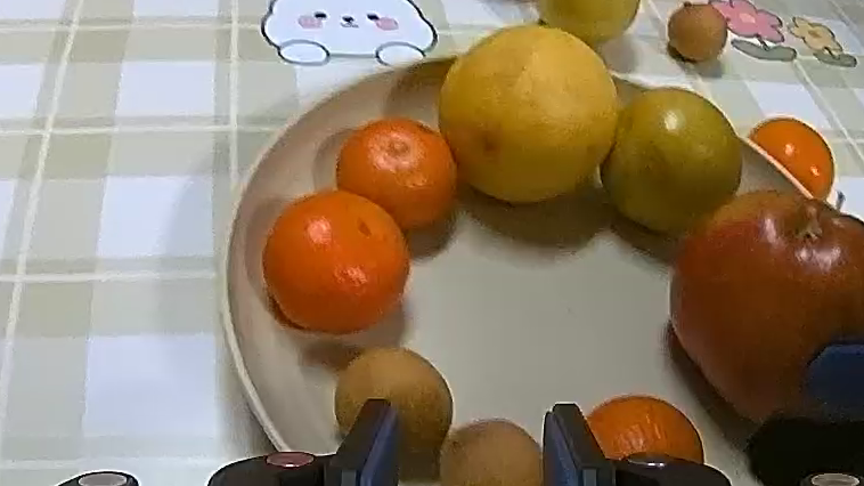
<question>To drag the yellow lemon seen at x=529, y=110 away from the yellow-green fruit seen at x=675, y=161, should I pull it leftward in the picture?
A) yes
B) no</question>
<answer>A</answer>
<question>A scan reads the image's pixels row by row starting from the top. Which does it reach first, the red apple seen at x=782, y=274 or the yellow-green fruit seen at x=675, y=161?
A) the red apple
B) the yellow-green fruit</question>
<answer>B</answer>
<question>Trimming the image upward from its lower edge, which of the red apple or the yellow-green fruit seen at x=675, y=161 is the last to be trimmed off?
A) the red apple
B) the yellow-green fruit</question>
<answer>B</answer>
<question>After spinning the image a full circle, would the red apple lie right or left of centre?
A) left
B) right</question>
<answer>B</answer>
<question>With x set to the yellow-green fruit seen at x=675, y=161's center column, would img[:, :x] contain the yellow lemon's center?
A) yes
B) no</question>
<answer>A</answer>
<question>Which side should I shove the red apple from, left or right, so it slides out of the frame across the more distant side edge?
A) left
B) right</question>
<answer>B</answer>
